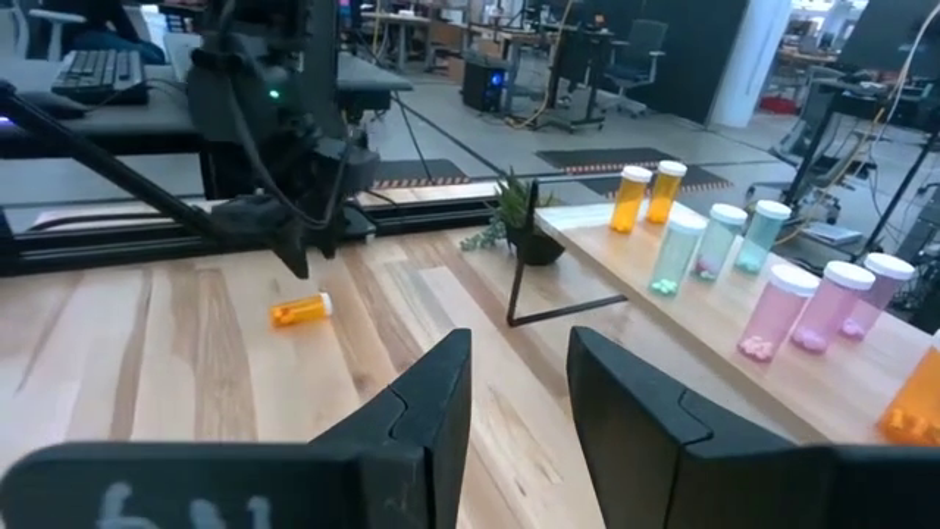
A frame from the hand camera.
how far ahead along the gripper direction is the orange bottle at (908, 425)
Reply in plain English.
Along the gripper's pointing direction, the orange bottle at (908, 425) lies ahead of the fingertips by 11.4 cm.
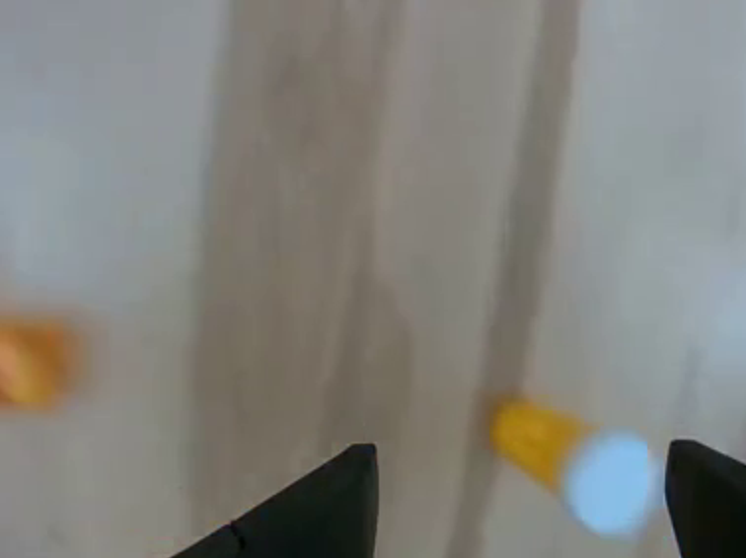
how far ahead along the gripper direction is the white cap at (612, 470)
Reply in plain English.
Along the gripper's pointing direction, the white cap at (612, 470) lies ahead of the fingertips by 4.4 cm.
